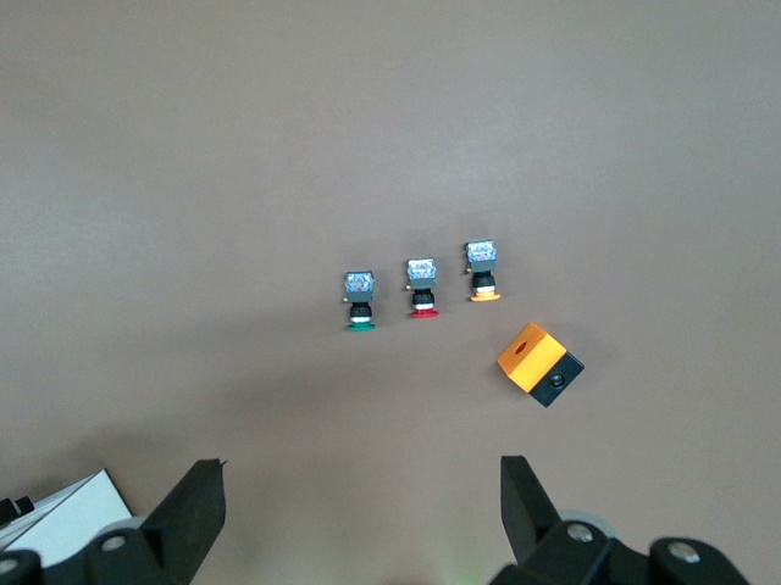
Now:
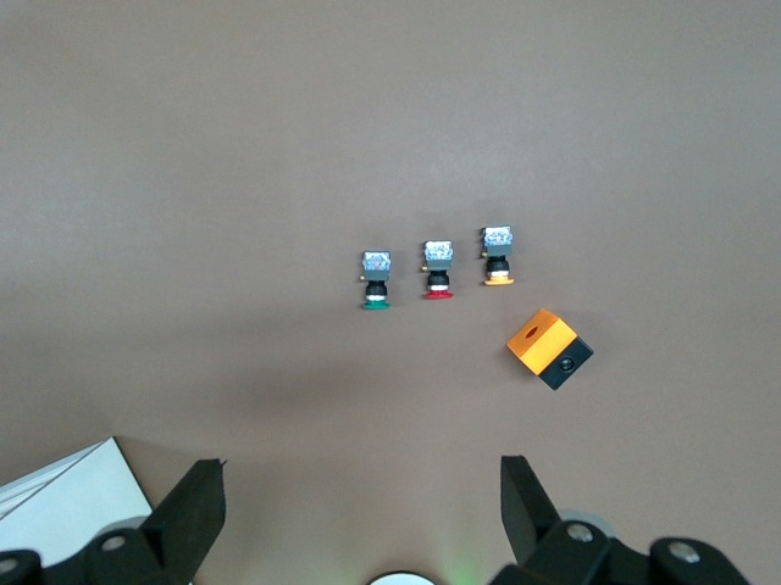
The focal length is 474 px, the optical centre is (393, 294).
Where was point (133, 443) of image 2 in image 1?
[125, 473]
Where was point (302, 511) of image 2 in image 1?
[297, 535]
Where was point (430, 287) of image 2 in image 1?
[415, 305]
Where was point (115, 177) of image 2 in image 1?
[93, 209]
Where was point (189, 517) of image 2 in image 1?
on the gripper
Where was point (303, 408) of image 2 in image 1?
[293, 433]
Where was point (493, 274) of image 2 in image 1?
[479, 290]
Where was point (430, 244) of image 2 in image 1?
[412, 262]
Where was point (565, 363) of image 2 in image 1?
[556, 379]
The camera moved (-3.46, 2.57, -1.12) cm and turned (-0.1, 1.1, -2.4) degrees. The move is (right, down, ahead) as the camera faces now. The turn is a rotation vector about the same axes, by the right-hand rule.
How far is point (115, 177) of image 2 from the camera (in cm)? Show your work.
In image 1: (93, 209)
Lens distortion: small
With the camera's turn undone = (93, 209) rotated by (0.1, -1.1, 2.4) degrees = (84, 194)
Disparity in x = 84 - 115 = -31 px
Pixels from centre = 84 - 393 = -309 px
Depth = (focal length × move right - pixels from centre × move ahead) / disparity = (474 × (-3.46) - (-309) × (-1.12)) / (-31) = (-1640.04 - 346.08) / (-31) = -1986.12 / (-31) = 64.1 cm
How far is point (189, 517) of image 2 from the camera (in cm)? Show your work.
In image 1: it moves with the camera, so can't triangulate
Depth ≈ 12.5 cm
